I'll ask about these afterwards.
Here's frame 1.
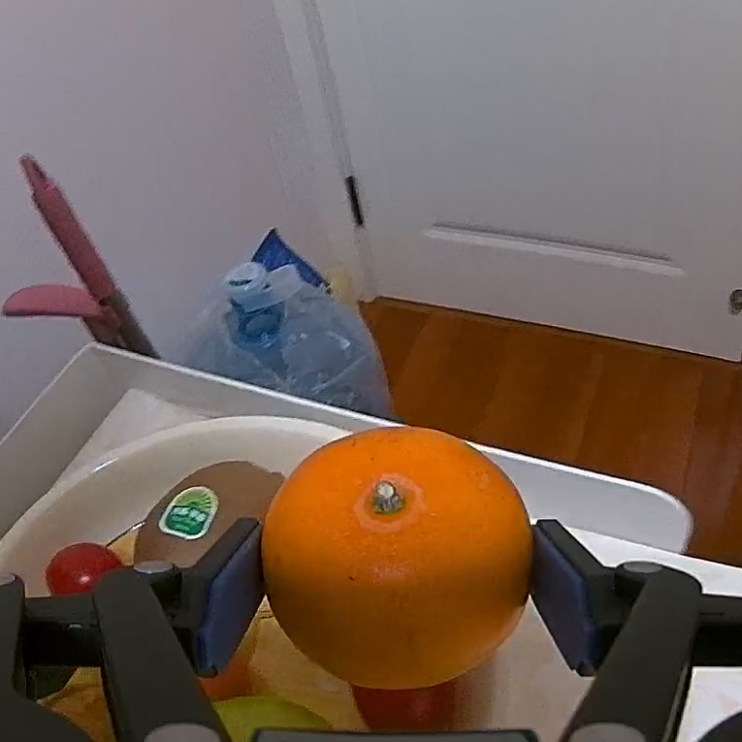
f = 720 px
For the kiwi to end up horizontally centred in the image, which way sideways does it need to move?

right

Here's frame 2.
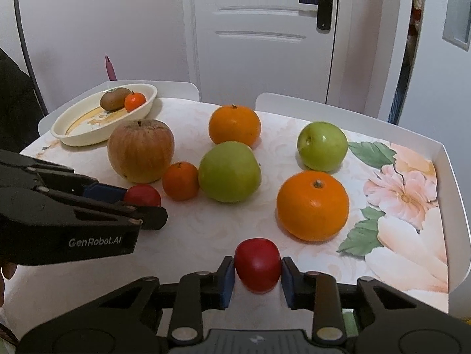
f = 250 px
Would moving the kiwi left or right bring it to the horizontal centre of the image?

right

